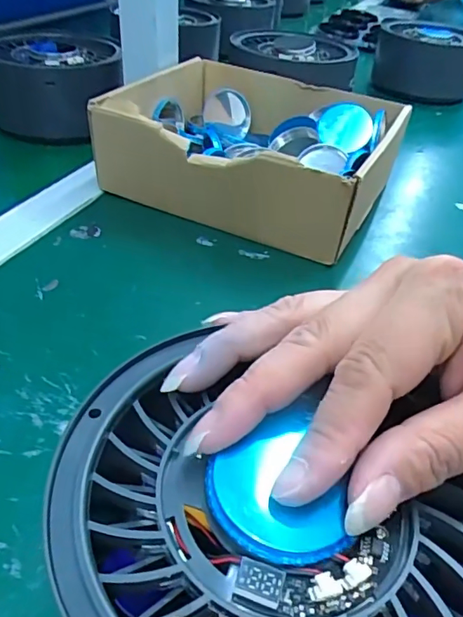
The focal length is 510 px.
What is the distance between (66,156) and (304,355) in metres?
0.42

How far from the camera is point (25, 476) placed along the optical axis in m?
0.22

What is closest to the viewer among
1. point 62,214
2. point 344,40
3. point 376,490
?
point 376,490

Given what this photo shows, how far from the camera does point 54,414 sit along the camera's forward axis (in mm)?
246

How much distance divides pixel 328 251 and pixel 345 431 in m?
0.23

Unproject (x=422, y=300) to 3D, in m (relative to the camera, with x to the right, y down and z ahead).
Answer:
(0.057, -0.002, 0.152)

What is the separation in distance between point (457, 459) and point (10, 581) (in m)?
0.17

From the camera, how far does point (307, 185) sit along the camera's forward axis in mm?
333

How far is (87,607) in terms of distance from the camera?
0.12m

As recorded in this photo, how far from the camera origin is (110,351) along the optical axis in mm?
282

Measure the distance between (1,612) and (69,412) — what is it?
9.2 centimetres

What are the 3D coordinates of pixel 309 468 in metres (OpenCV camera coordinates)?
(0.022, 0.045, 0.139)

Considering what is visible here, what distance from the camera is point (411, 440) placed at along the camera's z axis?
14.4 centimetres

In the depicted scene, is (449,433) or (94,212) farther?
(94,212)

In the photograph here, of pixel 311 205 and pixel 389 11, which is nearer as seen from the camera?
pixel 311 205

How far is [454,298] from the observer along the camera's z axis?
15.1 cm

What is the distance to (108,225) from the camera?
38.6 cm

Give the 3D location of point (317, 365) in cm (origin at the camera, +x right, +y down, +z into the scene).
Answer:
(2.7, 1.8, 16.1)

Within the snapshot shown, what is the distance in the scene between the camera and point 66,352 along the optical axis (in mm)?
279

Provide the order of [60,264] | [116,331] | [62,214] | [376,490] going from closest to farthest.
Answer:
[376,490] → [116,331] → [60,264] → [62,214]

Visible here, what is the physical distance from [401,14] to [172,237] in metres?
1.19

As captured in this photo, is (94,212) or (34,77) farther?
(34,77)

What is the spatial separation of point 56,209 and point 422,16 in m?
1.28
